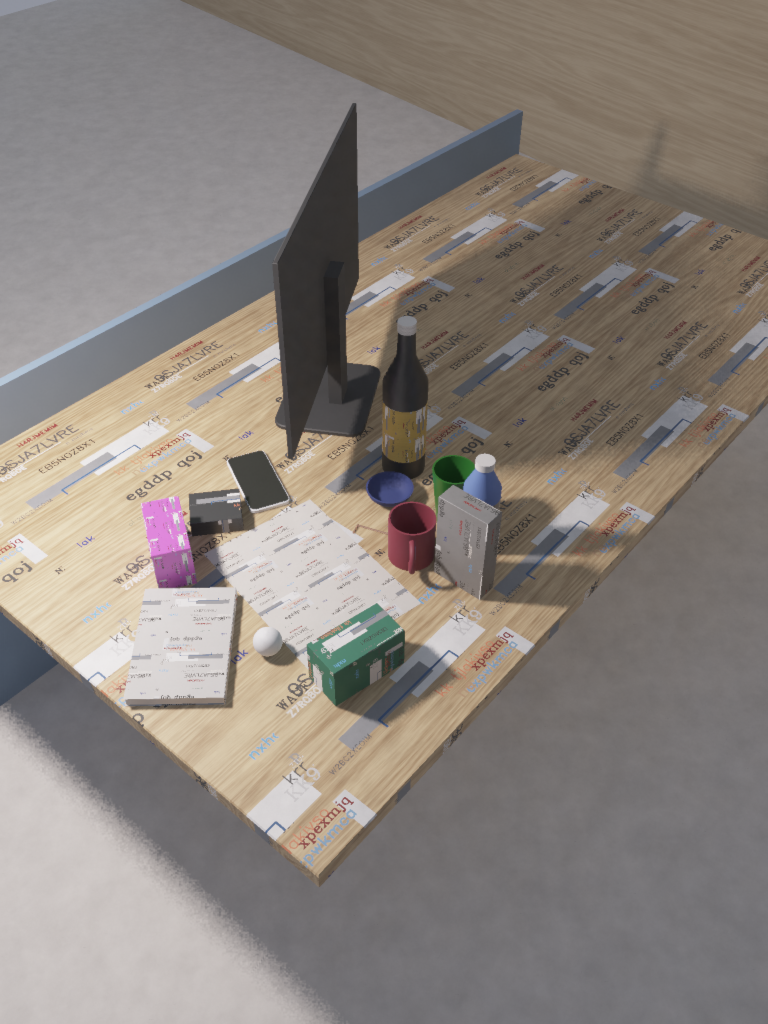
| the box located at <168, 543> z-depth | 1.48 meters |
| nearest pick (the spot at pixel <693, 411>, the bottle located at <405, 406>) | the bottle located at <405, 406> |
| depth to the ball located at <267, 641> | 1.40 meters |
